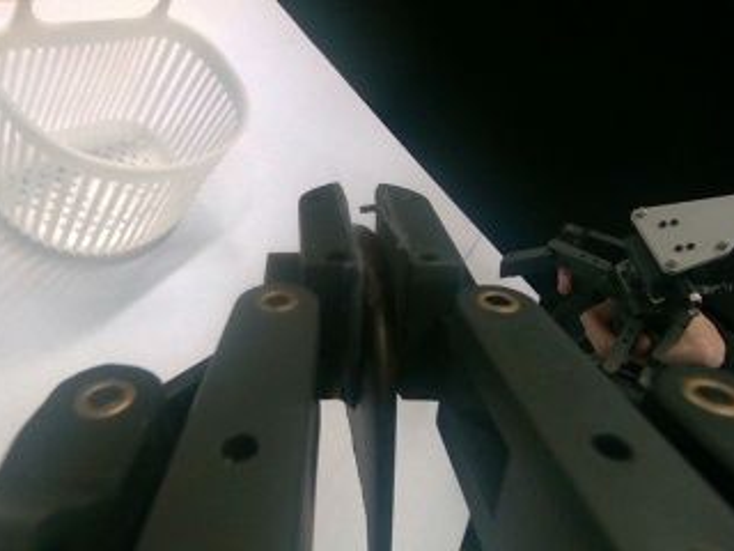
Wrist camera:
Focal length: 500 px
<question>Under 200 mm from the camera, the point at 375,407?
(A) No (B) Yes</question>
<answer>B</answer>
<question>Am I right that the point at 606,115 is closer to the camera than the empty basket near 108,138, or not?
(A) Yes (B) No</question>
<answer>B</answer>
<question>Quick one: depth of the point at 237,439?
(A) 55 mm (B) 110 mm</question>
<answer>A</answer>
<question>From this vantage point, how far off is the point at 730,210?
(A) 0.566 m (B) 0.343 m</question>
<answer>B</answer>
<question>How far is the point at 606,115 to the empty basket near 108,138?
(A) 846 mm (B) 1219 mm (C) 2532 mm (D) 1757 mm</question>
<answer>A</answer>
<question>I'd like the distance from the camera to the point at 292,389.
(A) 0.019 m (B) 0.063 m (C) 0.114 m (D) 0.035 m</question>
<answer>B</answer>
